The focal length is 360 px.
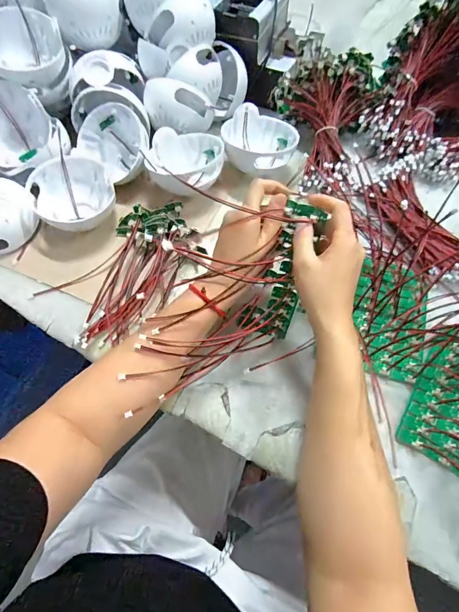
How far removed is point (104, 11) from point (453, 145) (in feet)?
1.795

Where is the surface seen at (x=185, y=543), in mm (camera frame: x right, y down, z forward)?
(-63, 338, 508)

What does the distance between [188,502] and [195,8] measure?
2.362 ft

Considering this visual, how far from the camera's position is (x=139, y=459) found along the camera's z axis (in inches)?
22.59

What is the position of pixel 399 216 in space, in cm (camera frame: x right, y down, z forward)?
(24.6, -12.9, 51.5)

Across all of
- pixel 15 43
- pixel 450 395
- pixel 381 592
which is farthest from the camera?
pixel 15 43

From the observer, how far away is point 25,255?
500 mm

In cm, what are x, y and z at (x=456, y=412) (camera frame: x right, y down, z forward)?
(26.1, 12.2, 41.1)

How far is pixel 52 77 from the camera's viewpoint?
0.507 meters

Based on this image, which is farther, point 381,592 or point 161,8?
point 161,8

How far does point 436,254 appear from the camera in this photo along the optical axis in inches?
18.42

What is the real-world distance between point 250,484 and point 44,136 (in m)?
0.664

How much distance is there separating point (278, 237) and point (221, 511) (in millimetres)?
477

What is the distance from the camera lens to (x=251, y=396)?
1.359 feet

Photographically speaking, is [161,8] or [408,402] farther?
[161,8]

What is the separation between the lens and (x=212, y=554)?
0.511 m

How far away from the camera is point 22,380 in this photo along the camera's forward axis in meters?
0.838

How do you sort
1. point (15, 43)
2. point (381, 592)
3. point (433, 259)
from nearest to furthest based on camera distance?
point (381, 592)
point (433, 259)
point (15, 43)

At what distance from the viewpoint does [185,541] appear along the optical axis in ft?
1.671

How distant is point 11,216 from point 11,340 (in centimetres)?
43.6

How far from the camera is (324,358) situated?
35.7 cm

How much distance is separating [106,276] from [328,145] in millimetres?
385

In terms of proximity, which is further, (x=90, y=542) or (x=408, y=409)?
(x=90, y=542)
